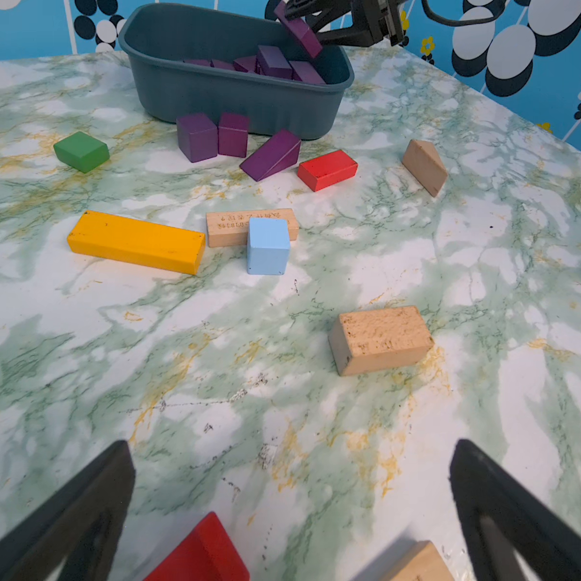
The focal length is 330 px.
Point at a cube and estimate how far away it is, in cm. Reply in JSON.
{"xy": [81, 150], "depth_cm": 28.7}
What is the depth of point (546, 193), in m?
0.41
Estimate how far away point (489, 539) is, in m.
0.08
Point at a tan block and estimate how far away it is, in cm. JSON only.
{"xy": [381, 340], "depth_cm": 20.9}
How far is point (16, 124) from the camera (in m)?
0.32
